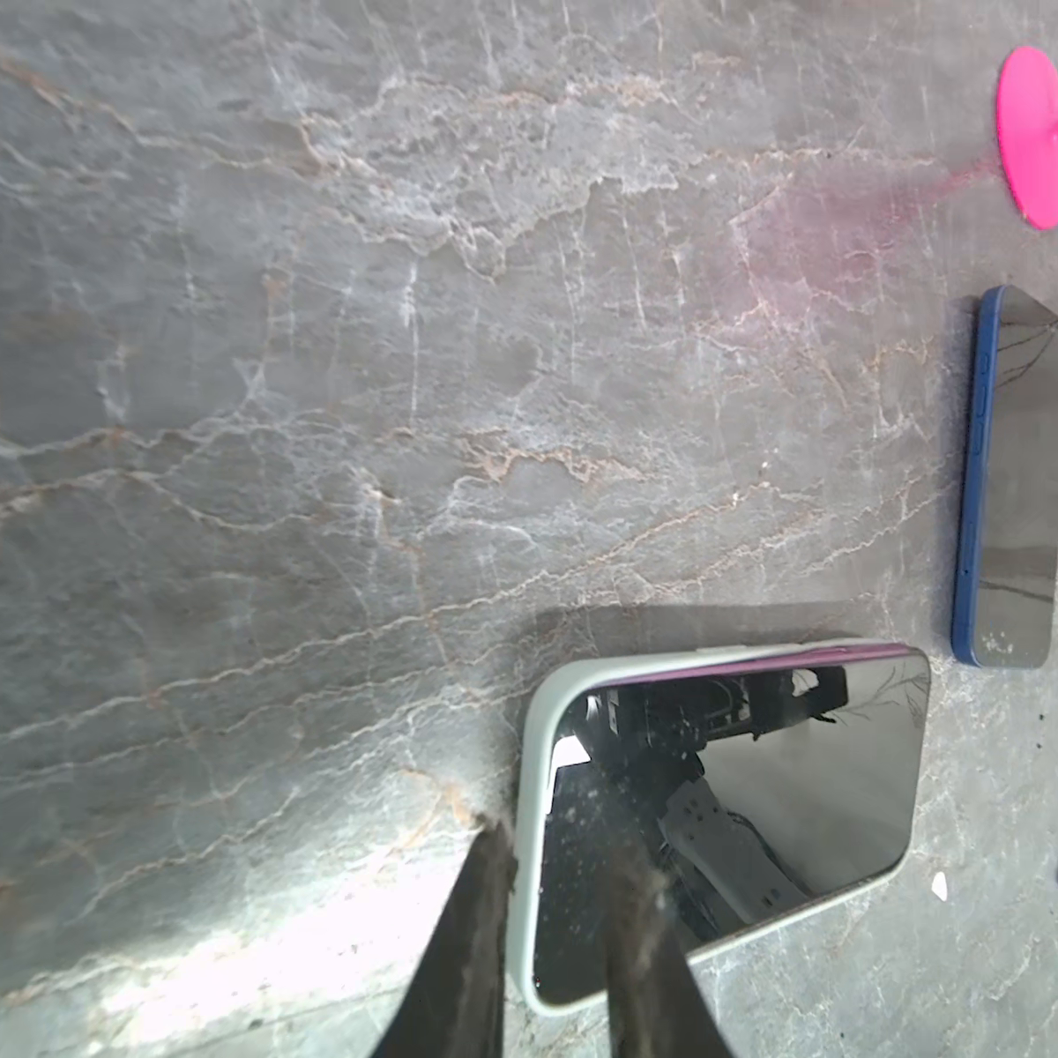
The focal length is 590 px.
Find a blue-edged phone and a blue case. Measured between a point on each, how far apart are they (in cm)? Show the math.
Blue-edged phone: at (1024, 339), depth ≈ 24.7 cm
Blue case: at (964, 604), depth ≈ 23.4 cm
Difference across the image ≈ 10.7 cm
Depth difference = 24.7 - 23.4 = 1.3 cm
Straight-line distance = sqrt(difference across the image^2 + depth difference^2) = sqrt(10.7^2 + 1.3^2) = 10.8 cm
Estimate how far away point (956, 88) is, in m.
0.239
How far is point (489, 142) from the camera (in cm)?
13.4
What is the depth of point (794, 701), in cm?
16.9
